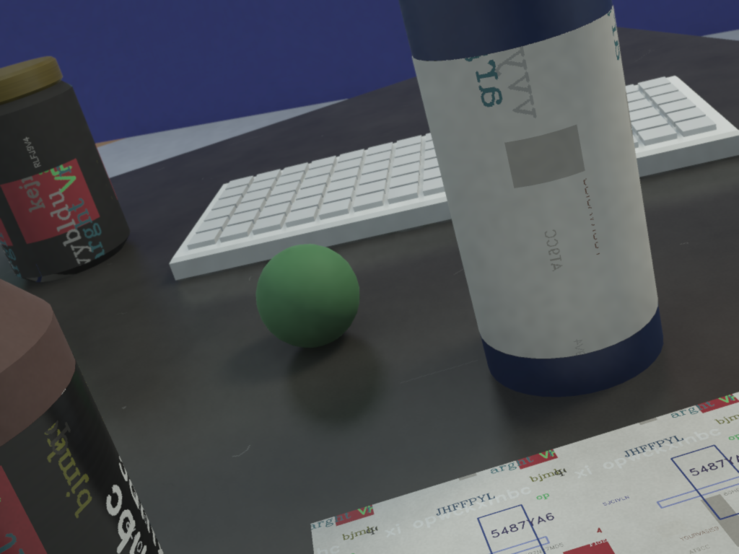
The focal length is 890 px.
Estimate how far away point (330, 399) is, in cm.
32.9
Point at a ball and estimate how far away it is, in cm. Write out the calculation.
Pixel: (307, 296)
Opposite edges: (256, 295), (359, 295)
Size in pixels = 359 - 256 = 103 px
Actual size: about 4.1 cm
Distance from the camera = focal length * actual size / size in pixels = 890 * 4.1 / 103 = 35.4 cm
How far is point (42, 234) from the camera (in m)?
0.532
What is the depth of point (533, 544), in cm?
23.3
